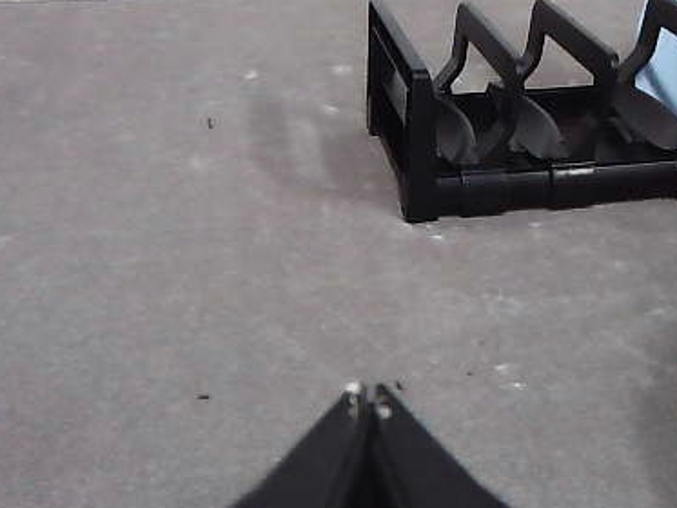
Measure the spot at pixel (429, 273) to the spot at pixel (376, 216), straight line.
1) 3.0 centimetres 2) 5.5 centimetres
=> 2
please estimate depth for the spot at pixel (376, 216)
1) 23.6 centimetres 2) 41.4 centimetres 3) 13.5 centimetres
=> 2
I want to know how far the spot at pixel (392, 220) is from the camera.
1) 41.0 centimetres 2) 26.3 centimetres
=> 1
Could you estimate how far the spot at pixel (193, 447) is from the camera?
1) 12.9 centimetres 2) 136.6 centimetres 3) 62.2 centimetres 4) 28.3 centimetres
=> 4
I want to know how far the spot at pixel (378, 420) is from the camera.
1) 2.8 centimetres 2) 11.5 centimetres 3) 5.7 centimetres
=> 2
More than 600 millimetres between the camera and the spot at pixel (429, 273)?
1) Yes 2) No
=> 2
